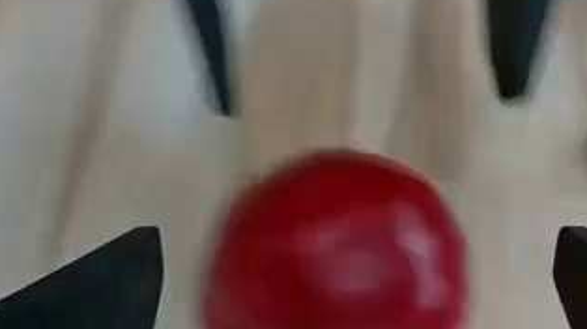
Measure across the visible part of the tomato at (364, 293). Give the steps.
Real span ≈ 5.7 cm
Edges: (213, 253), (464, 320)
Span in the image = √((464 - 213)² + (320 - 253)²) = 260 px
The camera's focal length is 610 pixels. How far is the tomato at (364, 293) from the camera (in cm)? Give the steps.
Depth = focal length × real span / span in the image = 610 × 5.7 / 260 = 13.4 cm
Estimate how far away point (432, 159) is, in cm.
22.3
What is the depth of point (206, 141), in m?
0.211
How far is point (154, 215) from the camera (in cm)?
19.4
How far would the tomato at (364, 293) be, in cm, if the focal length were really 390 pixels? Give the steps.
Depth = focal length × real span / span in the image = 390 × 5.7 / 260 = 8.6 cm
